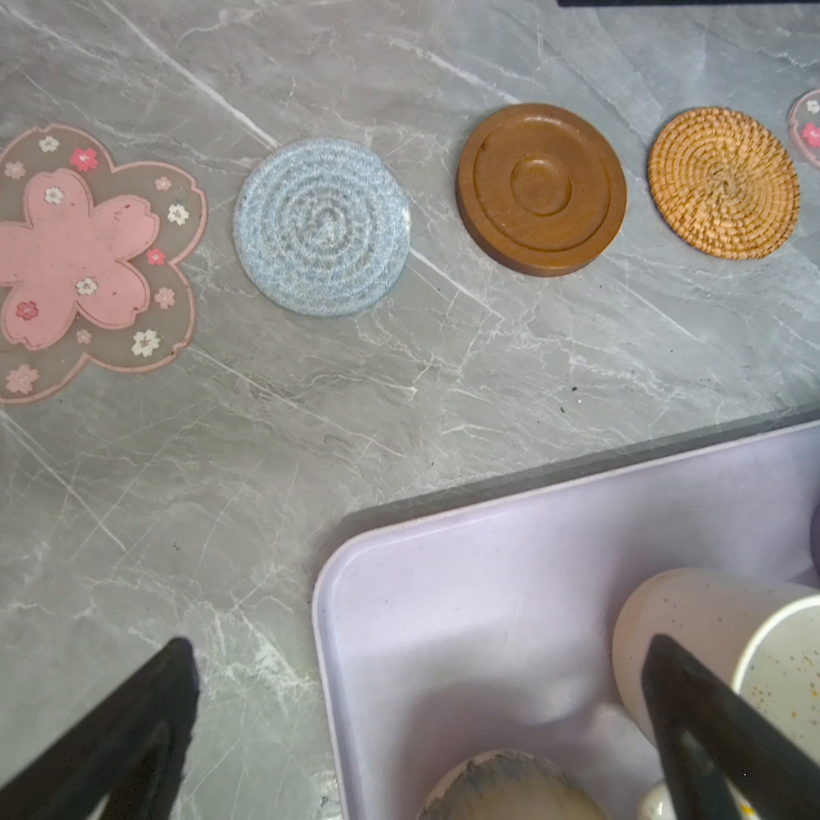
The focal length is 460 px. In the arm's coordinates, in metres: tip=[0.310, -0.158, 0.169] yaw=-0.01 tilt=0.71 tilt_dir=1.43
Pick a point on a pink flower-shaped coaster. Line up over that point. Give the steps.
Pink flower-shaped coaster: at (52, 257)
Spot straight below the gripper: (384, 578)
Error right in the picture ≈ -0.188 m
Error up in the picture ≈ 0.161 m
Picture right, in the arm's axes = (cos(yaw), sin(yaw)) = (cos(-0.01), sin(-0.01)) = (1.000, -0.010)
Picture up, in the arm's axes = (-sin(yaw), cos(yaw)) = (0.010, 1.000)
Move = error right · picture right + error up · picture up = -0.188 · (1.000, -0.010) + 0.161 · (0.010, 1.000) = (-0.186, 0.163) m
Goal = tip + move = (0.310, -0.158) + (-0.186, 0.163) = (0.124, 0.005) m
Length of the move = √((-0.186)² + 0.163²) = 0.247 m
Lined up already (within 0.02 m)? 0.247 ≥ 0.02, so no
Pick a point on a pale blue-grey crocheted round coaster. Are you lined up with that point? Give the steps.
Pale blue-grey crocheted round coaster: at (322, 217)
Spot straight below the gripper: (384, 578)
Error right in the picture ≈ -0.040 m
Error up in the picture ≈ 0.191 m
Picture right, in the arm's axes = (cos(yaw), sin(yaw)) = (cos(-0.01), sin(-0.01)) = (1.000, -0.010)
Picture up, in the arm's axes = (-sin(yaw), cos(yaw)) = (0.010, 1.000)
Move = error right · picture right + error up · picture up = -0.040 · (1.000, -0.010) + 0.191 · (0.010, 1.000) = (-0.038, 0.191) m
Goal = tip + move = (0.310, -0.158) + (-0.038, 0.191) = (0.272, 0.033) m
Length of the move = √((-0.038)² + 0.191²) = 0.195 m
Lined up (within 0.02 m)? 0.195 ≥ 0.02, so no
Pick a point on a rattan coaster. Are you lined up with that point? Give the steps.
Rattan coaster: at (722, 175)
Spot straight below the gripper: (384, 578)
Error right in the picture ≈ 0.226 m
Error up in the picture ≈ 0.240 m
Picture right, in the arm's axes = (cos(yaw), sin(yaw)) = (cos(-0.01), sin(-0.01)) = (1.000, -0.010)
Picture up, in the arm's axes = (-sin(yaw), cos(yaw)) = (0.010, 1.000)
Move = error right · picture right + error up · picture up = 0.226 · (1.000, -0.010) + 0.240 · (0.010, 1.000) = (0.228, 0.238) m
Goal = tip + move = (0.310, -0.158) + (0.228, 0.238) = (0.538, 0.080) m
Length of the move = √(0.228² + 0.238²) = 0.330 m
Lined up (within 0.02 m)? 0.330 ≥ 0.02, so no
